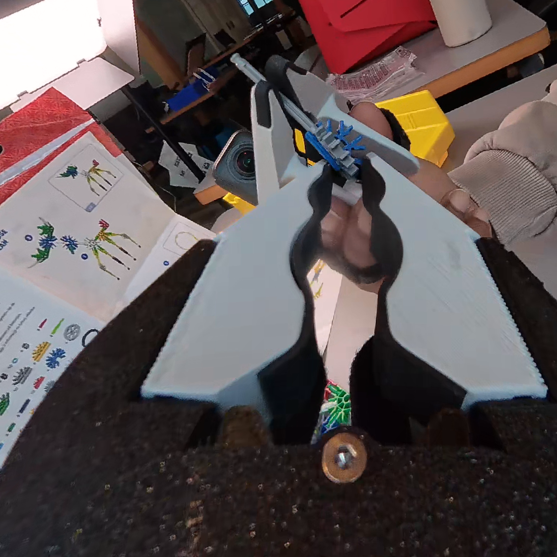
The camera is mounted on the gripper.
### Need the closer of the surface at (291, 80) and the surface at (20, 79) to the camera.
surface at (291, 80)

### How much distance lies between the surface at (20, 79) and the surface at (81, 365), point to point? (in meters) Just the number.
0.719

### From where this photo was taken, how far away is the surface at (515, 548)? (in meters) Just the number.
0.047

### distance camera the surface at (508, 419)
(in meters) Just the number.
0.060

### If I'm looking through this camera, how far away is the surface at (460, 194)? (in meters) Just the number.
0.187

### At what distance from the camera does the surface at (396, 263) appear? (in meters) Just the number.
0.092

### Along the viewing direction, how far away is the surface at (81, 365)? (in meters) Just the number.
0.079

